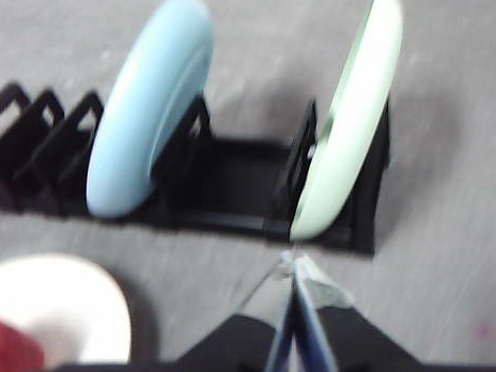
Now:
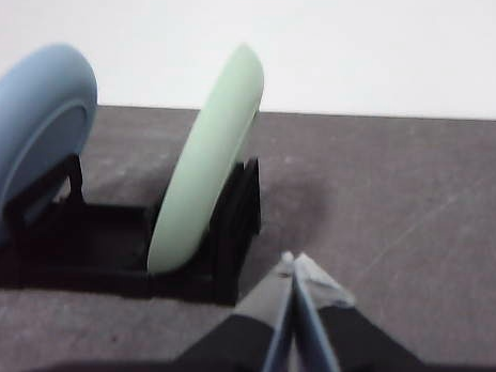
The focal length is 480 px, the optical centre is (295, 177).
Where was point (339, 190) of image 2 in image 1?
[476, 103]
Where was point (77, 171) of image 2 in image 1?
[204, 111]
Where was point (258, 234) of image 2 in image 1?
[388, 169]
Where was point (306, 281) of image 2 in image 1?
on the gripper
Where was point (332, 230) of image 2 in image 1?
[471, 161]
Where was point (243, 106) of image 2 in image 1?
[386, 79]
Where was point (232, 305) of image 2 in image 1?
[371, 257]
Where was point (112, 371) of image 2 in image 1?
on the gripper
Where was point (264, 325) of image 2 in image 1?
on the gripper
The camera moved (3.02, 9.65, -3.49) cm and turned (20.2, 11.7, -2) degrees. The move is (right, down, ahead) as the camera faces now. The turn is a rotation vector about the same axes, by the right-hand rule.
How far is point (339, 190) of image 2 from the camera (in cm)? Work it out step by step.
Match in image 1: (476, 103)
Lens distortion: small
Corrected for the turn = (476, 103) rotated by (-20.2, -11.7, 2) degrees = (371, 279)
Shift in y = 279 − 190 = 89 px
Pixels from centre = 279 − 177 = 102 px
Depth = (focal length × move down − pixels from centre × move ahead) / shift = (480 × 9.65 − 102 × (-3.49)) / 89 = (4632 − (-355.98)) / 89 = 4987.98 / 89 = 56.0 cm
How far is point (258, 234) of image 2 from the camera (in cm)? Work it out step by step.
Match in image 1: (388, 169)
Lens distortion: small
Corrected for the turn = (388, 169) rotated by (-20.2, -11.7, 2) degrees = (288, 345)
Shift in y = 345 − 234 = 111 px
Pixels from centre = 345 − 177 = 168 px
Depth = (focal length × move down − pixels from centre × move ahead) / shift = (480 × 9.65 − 168 × (-3.49)) / 111 = (4632 − (-586.32)) / 111 = 5218.32 / 111 = 47.0 cm
